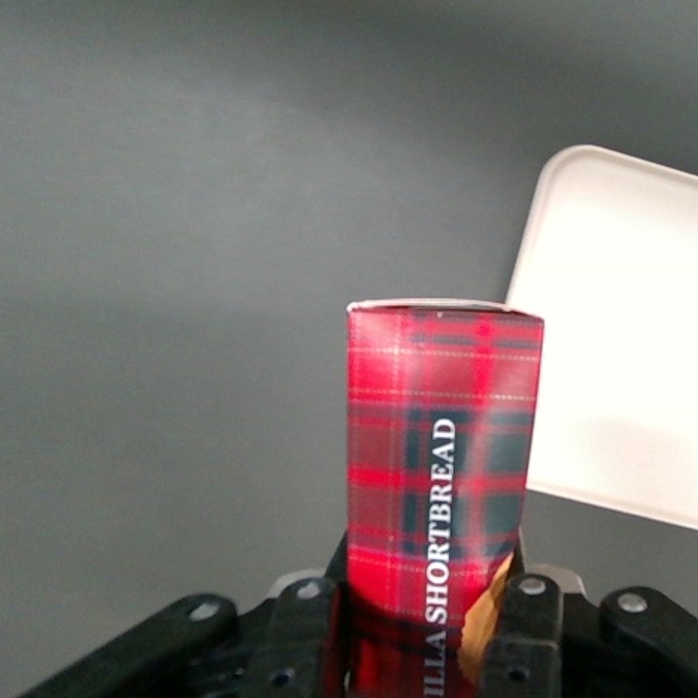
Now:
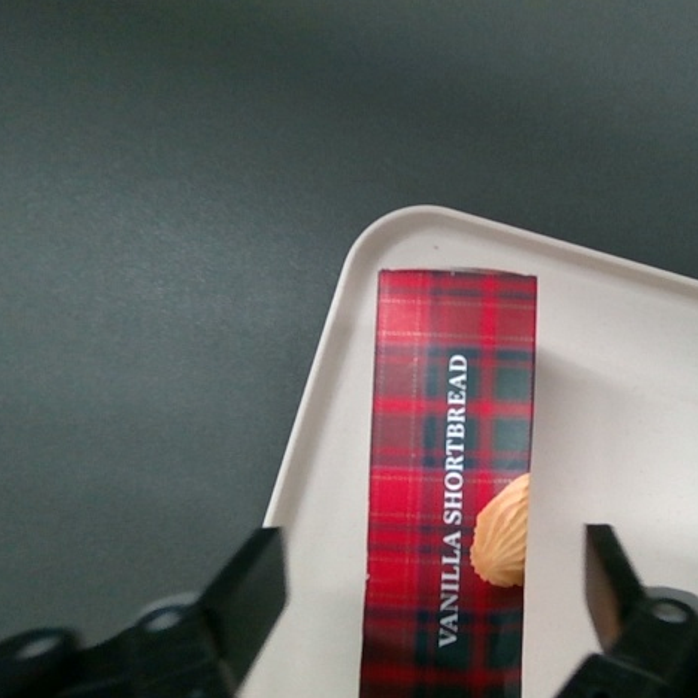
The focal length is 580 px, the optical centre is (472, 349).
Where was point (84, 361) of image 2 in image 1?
[389, 235]
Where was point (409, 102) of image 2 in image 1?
[565, 75]
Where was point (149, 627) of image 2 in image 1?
on the gripper
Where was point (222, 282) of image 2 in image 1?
[461, 189]
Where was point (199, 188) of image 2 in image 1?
[444, 132]
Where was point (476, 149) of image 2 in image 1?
[604, 106]
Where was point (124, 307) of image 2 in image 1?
[408, 204]
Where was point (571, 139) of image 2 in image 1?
[661, 98]
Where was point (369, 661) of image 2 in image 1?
moved
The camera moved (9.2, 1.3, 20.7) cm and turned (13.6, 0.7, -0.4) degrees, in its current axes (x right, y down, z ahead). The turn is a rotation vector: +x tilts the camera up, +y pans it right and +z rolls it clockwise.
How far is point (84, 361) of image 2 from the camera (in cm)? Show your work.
Same point in image 1: (389, 235)
Lens distortion: small
With the camera's turn undone = (389, 235) rotated by (-13.6, -0.7, 0.4) degrees = (384, 373)
Disparity in x = 384 - 84 = 300 px
Pixels from centre = 384 - 472 = -88 px
Depth = (focal length * move right - pixels from centre * move ahead) / disparity = (580 * 9.2 - (-88) * 20.7) / 300 = (5336 - (-1821.6)) / 300 = 7157.6 / 300 = 23.9 cm
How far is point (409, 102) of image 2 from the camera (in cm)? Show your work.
Same point in image 1: (565, 75)
Lens distortion: small
With the camera's turn undone = (565, 75) rotated by (-13.6, -0.7, 0.4) degrees = (552, 230)
Disparity in x = 552 - 409 = 143 px
Pixels from centre = 552 - 472 = 80 px
Depth = (focal length * move right - pixels from centre * move ahead) / disparity = (580 * 9.2 - 80 * 20.7) / 143 = (5336 - 1656) / 143 = 3680 / 143 = 25.7 cm
